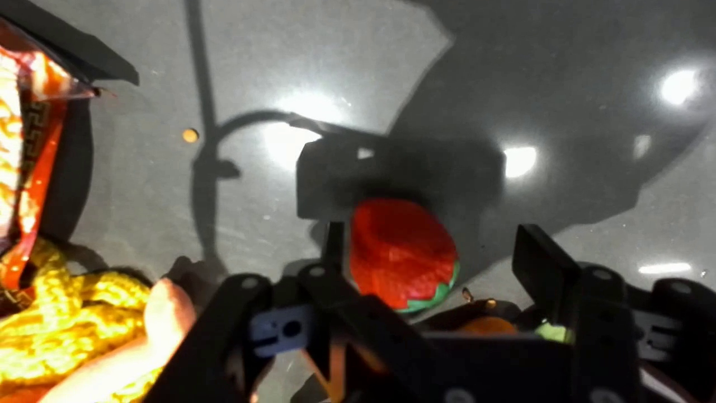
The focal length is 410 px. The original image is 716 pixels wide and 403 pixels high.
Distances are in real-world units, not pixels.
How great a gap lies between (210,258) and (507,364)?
0.156 m

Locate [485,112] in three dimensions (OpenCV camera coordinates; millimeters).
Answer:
(55, -39, 179)

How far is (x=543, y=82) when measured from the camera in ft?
0.571

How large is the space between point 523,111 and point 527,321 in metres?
0.107

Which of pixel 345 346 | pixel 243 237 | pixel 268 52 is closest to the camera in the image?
pixel 345 346

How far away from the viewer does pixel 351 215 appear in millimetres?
195

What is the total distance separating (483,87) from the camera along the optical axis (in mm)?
175

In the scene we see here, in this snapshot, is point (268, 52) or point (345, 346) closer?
point (345, 346)

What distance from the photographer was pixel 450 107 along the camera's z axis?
178 millimetres

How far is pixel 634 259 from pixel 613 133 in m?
0.066

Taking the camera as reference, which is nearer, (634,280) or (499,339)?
(499,339)

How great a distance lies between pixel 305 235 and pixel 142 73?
100 millimetres

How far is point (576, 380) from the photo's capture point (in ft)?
0.244

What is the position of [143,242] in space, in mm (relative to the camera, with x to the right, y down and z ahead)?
(-105, 20, 200)

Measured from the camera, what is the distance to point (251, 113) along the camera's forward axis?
7.06 inches

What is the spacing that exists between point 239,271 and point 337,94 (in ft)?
0.326

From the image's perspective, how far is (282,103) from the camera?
0.178 meters

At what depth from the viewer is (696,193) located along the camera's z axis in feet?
0.624

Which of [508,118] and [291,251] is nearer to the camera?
[508,118]

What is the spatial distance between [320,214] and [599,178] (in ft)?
0.425

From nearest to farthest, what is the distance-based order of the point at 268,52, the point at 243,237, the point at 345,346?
1. the point at 345,346
2. the point at 268,52
3. the point at 243,237

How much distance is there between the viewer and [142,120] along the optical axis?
7.11 inches

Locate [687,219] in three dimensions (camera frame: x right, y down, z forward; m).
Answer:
(0.156, 0.008, 0.195)
